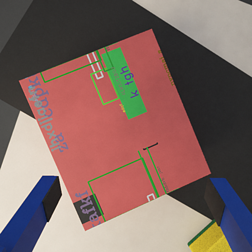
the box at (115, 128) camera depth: 21 cm
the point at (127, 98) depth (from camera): 21 cm
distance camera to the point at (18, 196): 29 cm
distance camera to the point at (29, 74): 28 cm
